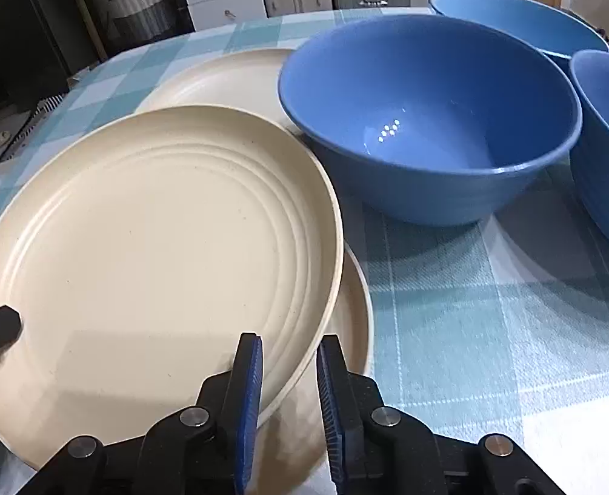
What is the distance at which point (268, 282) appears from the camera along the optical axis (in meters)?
0.161

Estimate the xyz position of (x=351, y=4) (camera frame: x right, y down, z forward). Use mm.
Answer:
(243, -1204, 1546)

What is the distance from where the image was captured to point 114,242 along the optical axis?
17.6 centimetres

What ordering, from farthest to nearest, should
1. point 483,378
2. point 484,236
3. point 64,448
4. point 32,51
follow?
point 32,51 → point 484,236 → point 483,378 → point 64,448

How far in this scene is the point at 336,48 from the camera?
243mm

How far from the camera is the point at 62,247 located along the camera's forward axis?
0.172 meters

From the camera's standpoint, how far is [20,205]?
0.547 feet

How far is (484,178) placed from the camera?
0.141 meters

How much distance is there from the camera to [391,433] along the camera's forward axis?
69 mm

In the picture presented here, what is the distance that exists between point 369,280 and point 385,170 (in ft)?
0.267

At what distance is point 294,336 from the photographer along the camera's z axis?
144 millimetres

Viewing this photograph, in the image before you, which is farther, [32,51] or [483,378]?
[32,51]

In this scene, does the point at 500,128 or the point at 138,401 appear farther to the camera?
the point at 500,128

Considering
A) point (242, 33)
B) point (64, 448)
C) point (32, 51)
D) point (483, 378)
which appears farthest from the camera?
point (32, 51)

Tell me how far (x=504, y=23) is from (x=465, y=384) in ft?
1.250

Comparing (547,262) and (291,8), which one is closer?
(547,262)

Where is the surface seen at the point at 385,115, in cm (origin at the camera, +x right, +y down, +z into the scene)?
(6.4, -10.3, 27.2)

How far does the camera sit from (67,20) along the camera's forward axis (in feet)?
5.009

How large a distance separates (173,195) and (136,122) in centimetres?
5.6

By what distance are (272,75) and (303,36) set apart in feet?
0.442

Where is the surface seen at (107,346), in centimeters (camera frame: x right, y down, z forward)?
(-9.2, 4.6, 15.2)

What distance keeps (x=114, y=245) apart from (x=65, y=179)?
2.45 inches

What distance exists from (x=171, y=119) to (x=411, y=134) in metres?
0.177
